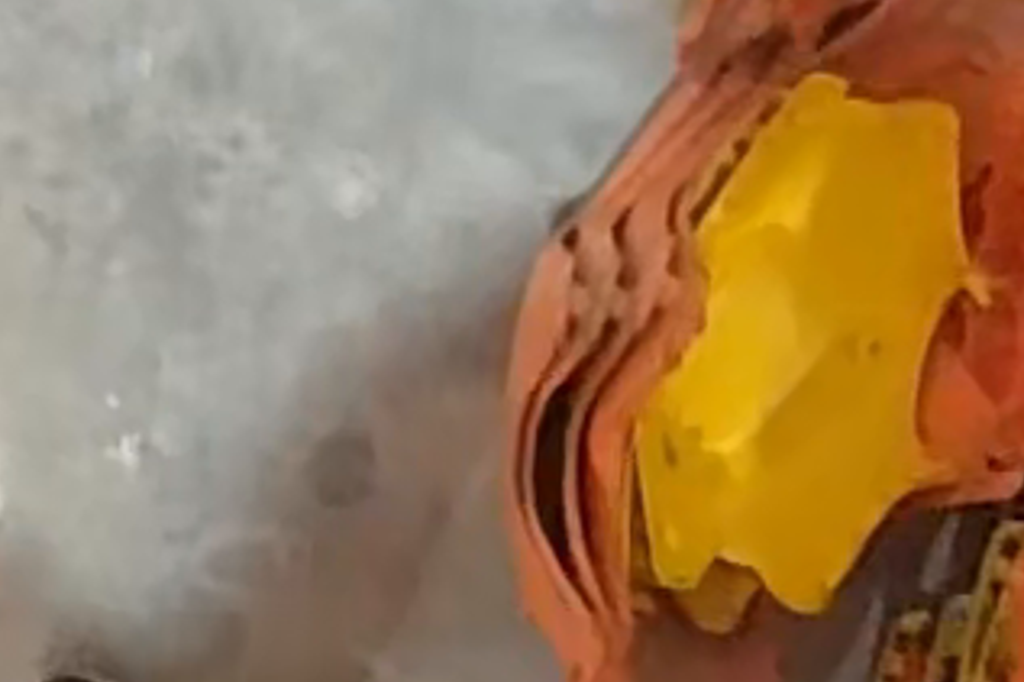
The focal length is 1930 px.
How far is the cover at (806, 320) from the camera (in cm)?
110.2
